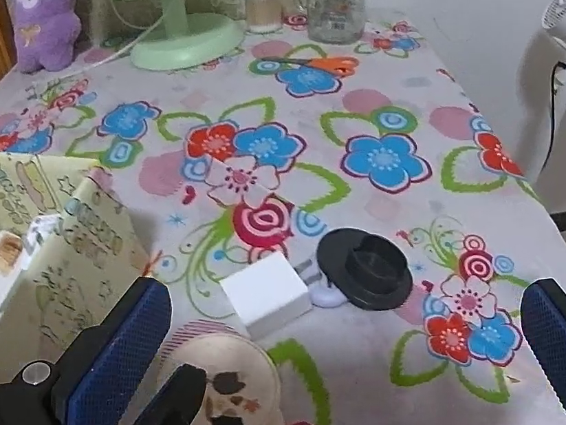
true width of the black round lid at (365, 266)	5 cm
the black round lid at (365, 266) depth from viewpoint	26 cm
